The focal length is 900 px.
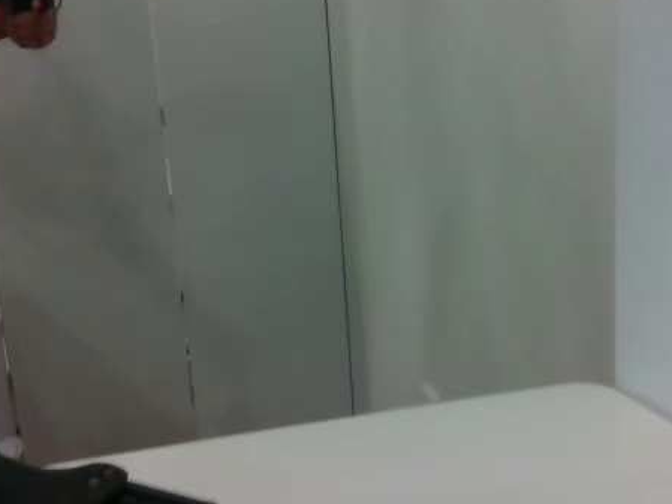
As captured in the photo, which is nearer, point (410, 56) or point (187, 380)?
point (410, 56)

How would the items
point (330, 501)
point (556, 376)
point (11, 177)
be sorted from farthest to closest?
point (11, 177)
point (556, 376)
point (330, 501)

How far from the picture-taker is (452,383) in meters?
1.60

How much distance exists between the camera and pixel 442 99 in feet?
4.89

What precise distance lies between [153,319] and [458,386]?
83.7cm

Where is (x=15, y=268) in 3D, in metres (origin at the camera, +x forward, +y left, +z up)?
(2.021, 0.687, -0.035)

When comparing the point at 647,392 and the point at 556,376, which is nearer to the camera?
the point at 647,392

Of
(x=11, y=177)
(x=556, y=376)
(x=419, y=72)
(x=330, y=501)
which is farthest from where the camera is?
(x=11, y=177)

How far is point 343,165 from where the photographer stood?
2.10 meters

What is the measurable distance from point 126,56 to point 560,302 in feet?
4.00

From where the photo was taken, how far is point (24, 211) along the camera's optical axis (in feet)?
6.59

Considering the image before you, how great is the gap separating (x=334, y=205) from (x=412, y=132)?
22.05 inches

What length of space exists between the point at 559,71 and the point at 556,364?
1.301ft

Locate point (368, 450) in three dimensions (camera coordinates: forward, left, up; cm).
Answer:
(69.3, -2.5, -15.2)

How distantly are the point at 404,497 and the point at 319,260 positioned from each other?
1577 millimetres

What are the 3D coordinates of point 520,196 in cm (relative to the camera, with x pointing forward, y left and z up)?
(127.0, -26.1, 7.9)

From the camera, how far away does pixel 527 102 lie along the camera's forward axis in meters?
1.21

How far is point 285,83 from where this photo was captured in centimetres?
210.0

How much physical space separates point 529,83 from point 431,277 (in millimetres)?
518

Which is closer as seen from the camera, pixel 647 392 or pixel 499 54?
pixel 647 392

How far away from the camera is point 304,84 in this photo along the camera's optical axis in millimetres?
2110

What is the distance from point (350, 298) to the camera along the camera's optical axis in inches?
86.62

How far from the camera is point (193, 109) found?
2.07 metres
